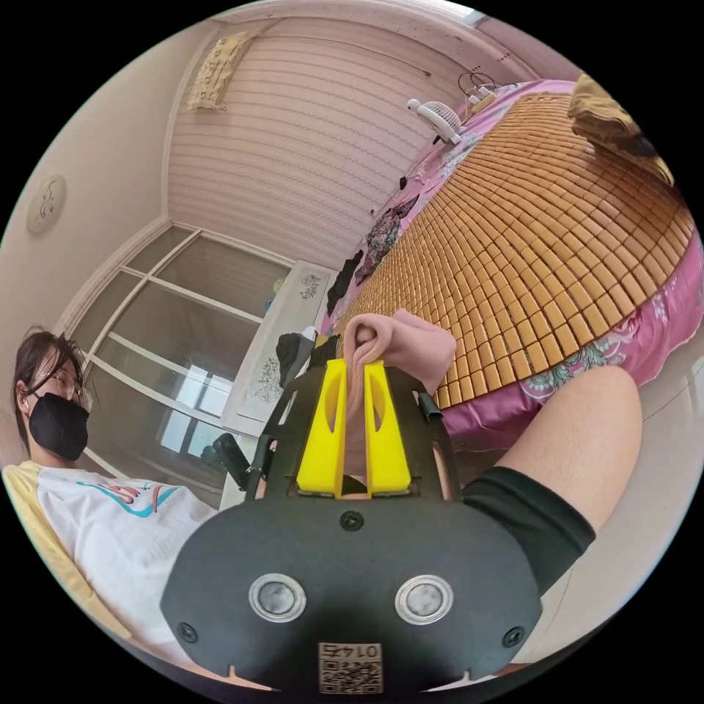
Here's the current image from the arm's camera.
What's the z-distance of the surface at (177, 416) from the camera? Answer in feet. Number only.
4.4

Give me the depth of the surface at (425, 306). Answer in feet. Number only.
1.9

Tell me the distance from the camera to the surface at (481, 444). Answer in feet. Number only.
1.3

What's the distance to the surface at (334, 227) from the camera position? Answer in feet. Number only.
7.2

